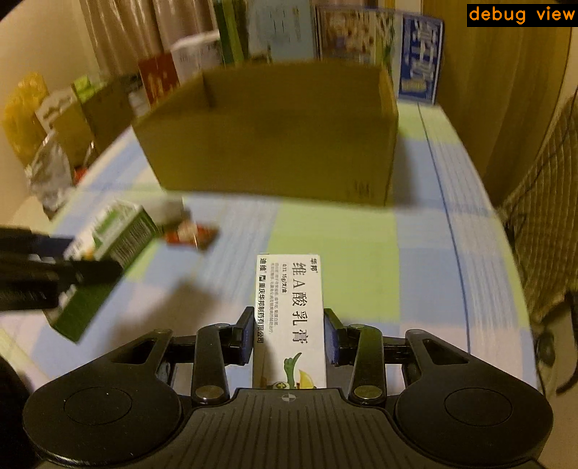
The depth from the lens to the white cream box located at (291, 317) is 12.3 cm.
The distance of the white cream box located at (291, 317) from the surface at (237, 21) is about 58.9 cm.
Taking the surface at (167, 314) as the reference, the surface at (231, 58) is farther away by 22.4 cm.
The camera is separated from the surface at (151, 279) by 28.9 cm.
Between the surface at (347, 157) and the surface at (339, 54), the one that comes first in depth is the surface at (347, 157).
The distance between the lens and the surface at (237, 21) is 40.4 cm.
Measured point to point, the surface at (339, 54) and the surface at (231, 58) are 23.6 cm apart.
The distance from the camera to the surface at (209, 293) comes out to 27.2 cm.
